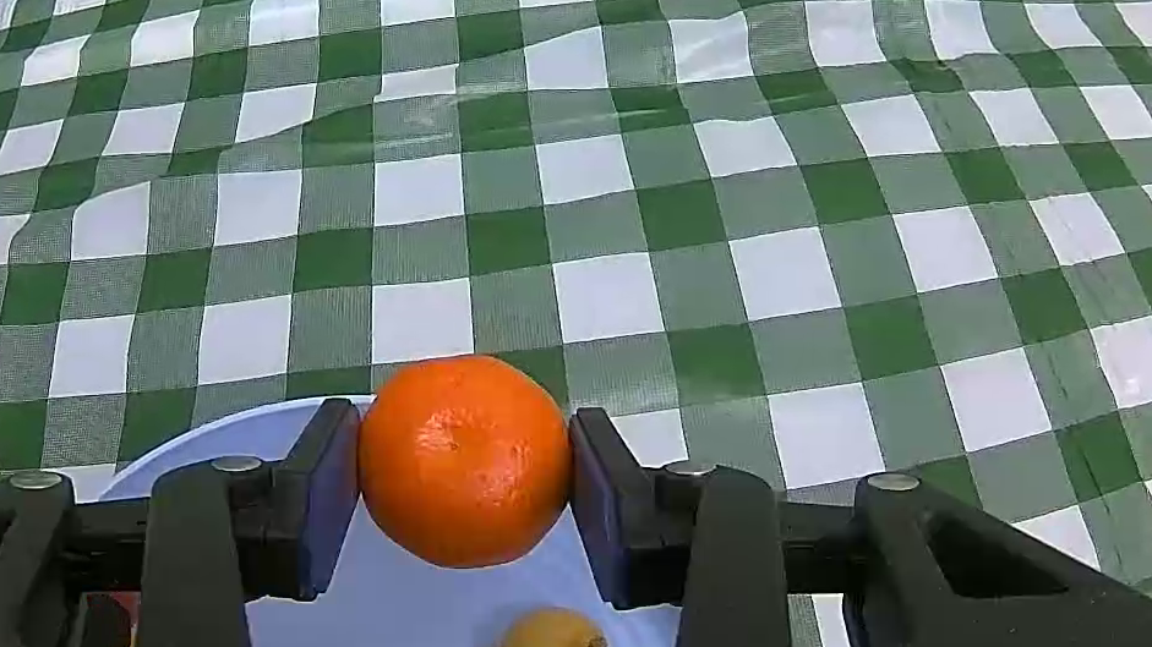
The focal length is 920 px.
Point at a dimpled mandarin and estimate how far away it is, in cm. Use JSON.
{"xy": [465, 459], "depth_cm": 12.4}
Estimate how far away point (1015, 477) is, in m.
0.238
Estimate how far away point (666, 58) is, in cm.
36.6
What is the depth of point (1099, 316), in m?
0.263
